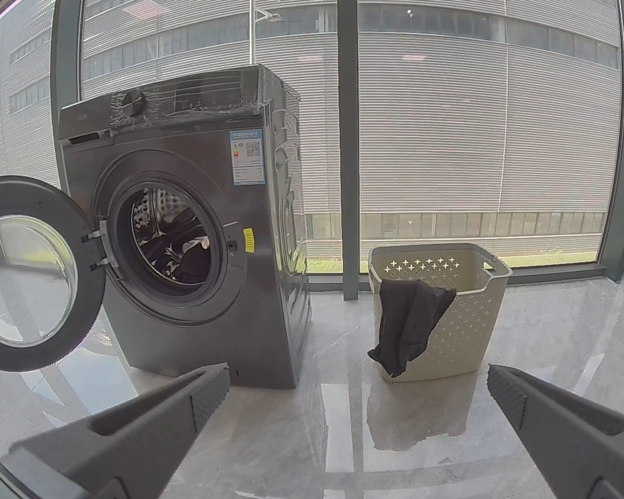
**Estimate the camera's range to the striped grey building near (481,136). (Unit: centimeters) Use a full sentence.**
The striped grey building near (481,136) is at a depth of 100 cm.

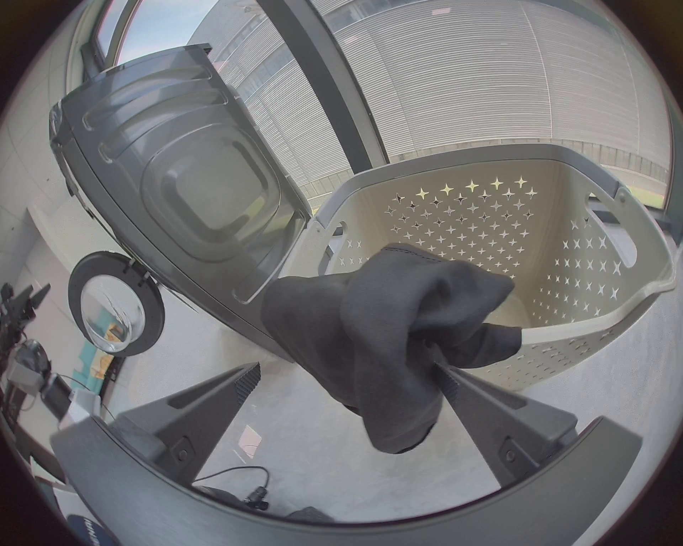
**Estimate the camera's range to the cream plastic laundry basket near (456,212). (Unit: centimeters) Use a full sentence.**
The cream plastic laundry basket near (456,212) is at a depth of 27 cm.

